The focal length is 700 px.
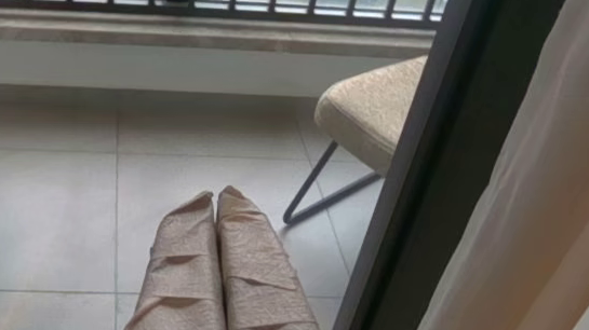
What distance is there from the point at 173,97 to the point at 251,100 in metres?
0.23

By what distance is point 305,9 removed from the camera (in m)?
2.12

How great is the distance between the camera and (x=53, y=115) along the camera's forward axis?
6.360ft

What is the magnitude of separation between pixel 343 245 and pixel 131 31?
821mm

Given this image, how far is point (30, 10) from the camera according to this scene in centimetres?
193.8

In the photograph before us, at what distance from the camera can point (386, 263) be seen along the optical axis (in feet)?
2.10

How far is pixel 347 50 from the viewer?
2102mm

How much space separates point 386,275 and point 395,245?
0.03 meters

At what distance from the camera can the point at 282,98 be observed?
2.15m

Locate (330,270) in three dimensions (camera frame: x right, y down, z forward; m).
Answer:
(0.077, 0.251, 1.702)

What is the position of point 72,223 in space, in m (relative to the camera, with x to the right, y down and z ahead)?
(-0.532, 0.137, 1.626)

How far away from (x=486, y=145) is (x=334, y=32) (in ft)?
5.19

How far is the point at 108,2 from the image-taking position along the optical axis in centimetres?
199.8

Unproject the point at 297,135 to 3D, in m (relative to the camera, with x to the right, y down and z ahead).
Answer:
(-0.002, -0.082, 2.071)

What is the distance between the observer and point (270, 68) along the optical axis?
2090 mm

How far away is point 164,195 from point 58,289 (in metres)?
0.40

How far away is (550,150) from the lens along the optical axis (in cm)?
37.5

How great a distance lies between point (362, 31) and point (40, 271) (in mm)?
1149
